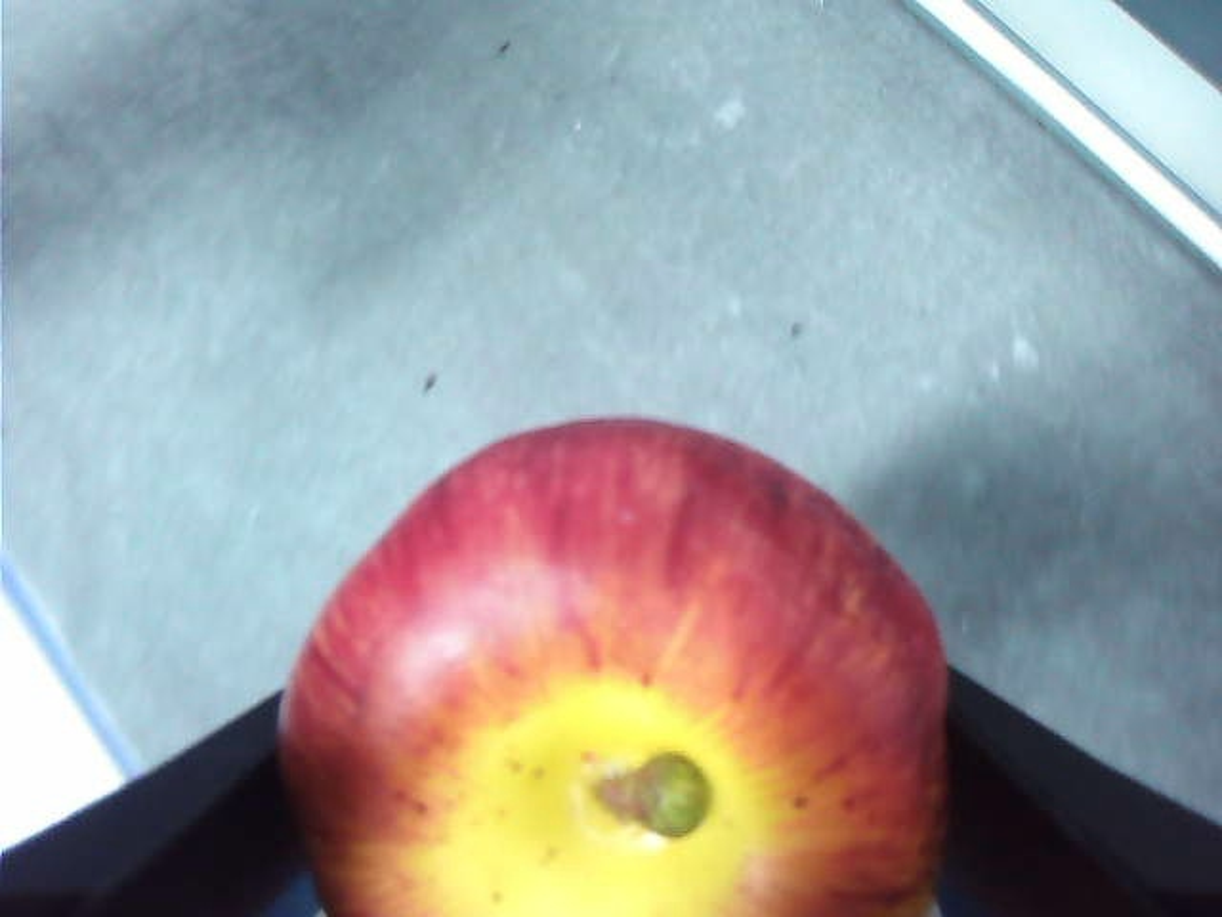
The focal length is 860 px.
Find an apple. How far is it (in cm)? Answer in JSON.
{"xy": [623, 669], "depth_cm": 7.3}
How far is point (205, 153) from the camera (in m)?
0.314
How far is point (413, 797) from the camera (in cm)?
7.6
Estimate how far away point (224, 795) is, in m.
0.082
